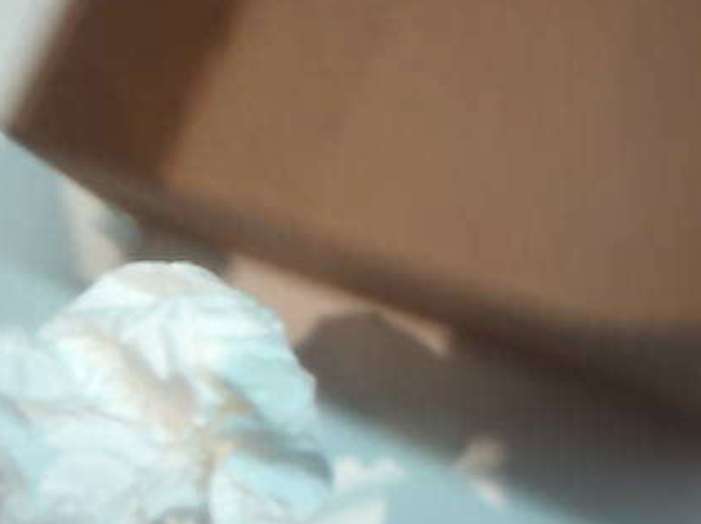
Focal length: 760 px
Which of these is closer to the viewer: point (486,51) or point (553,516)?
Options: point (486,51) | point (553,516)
point (553,516)
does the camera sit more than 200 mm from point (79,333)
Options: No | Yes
No
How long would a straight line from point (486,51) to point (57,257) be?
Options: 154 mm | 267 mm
154 mm
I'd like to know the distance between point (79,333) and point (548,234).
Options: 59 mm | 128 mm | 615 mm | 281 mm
128 mm
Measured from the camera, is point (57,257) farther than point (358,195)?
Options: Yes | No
Yes
